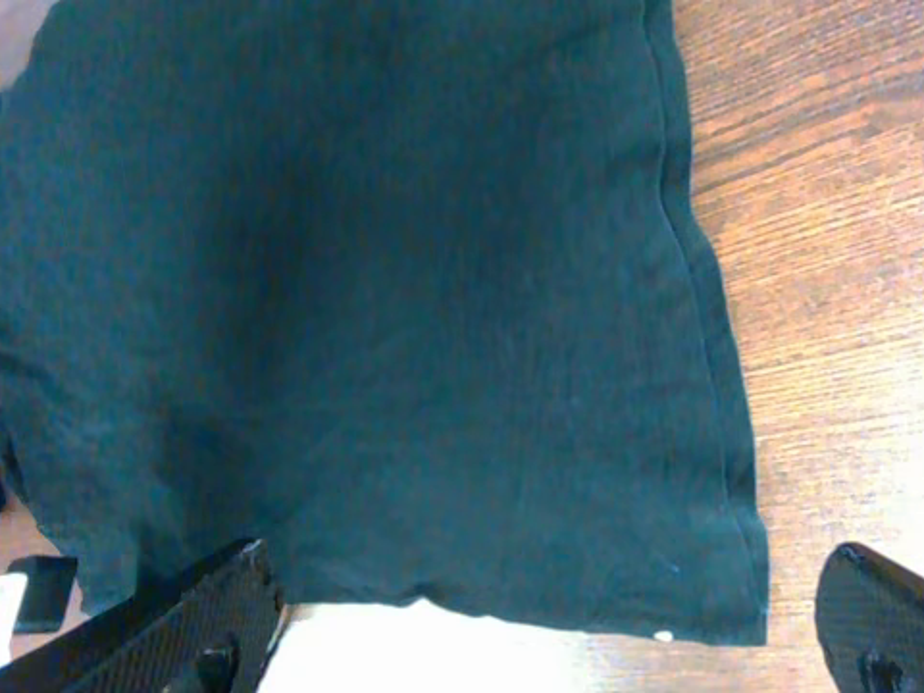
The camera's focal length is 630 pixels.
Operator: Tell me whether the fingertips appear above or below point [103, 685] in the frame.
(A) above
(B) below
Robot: (A) above
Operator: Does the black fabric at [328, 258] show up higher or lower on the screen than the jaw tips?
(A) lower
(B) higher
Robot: (B) higher
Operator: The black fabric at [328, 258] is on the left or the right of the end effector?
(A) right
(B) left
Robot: (B) left
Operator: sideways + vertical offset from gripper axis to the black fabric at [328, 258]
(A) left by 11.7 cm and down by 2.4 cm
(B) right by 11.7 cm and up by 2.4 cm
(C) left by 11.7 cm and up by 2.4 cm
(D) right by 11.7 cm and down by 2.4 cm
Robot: (A) left by 11.7 cm and down by 2.4 cm
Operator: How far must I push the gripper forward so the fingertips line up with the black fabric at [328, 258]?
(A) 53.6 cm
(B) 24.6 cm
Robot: (B) 24.6 cm
